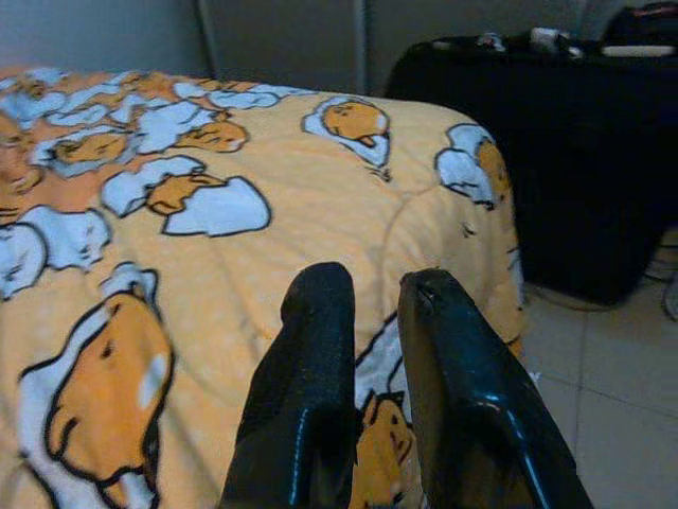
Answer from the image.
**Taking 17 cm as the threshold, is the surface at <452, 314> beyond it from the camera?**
no

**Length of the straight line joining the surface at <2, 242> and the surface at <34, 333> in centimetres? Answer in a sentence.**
The estimated distance from the surface at <34, 333> to the surface at <2, 242> is 17.4 cm.

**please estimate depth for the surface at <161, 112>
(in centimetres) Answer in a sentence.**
The distance from the camera to the surface at <161, 112> is 75.7 cm.

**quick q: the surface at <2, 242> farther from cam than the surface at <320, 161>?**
no

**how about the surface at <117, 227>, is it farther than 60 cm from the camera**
no

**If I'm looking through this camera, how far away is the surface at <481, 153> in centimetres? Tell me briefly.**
The scene depth at the surface at <481, 153> is 65.3 cm.

